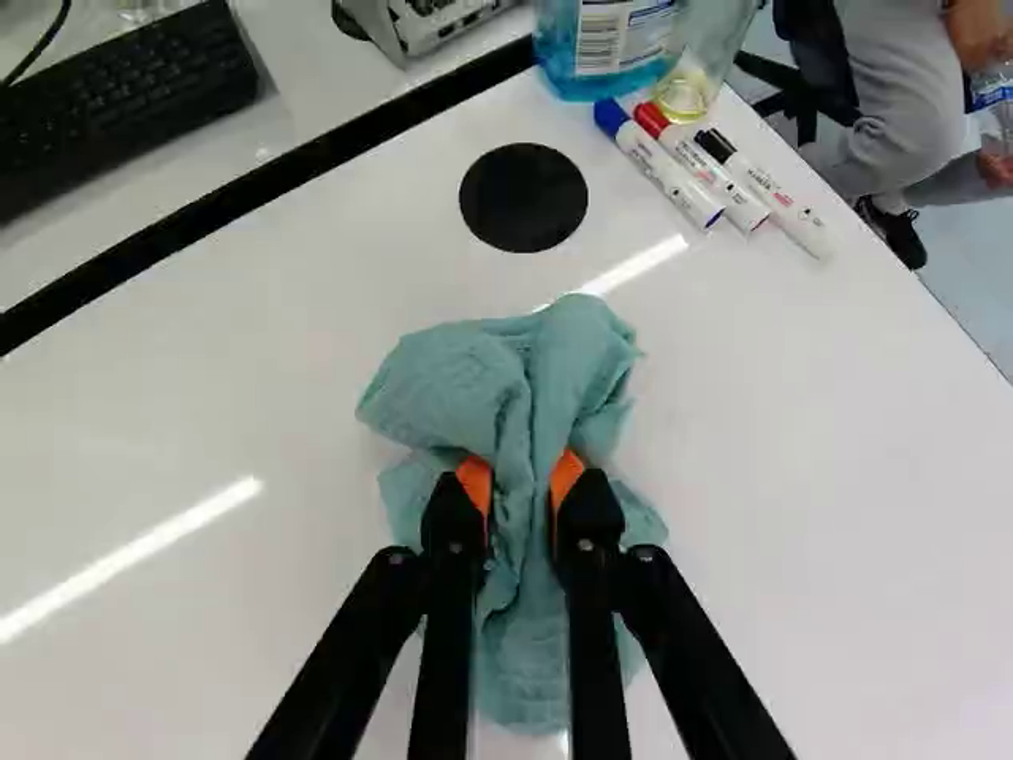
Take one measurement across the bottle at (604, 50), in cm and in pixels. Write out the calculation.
Real span ≈ 9.6 cm
Endpoints: (535, 50), (675, 50)
Apparent span = 675 - 535 = 140 px
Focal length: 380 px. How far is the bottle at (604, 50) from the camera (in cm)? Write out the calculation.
Depth = focal length · real span / apparent span = 380 · 9.6 / 140 = 26.1 cm
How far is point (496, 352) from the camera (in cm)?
13.5
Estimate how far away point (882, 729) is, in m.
0.189
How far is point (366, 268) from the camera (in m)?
0.255
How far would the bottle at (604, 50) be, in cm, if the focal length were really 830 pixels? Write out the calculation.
Depth = focal length · real span / apparent span = 830 · 9.6 / 140 = 56.9 cm
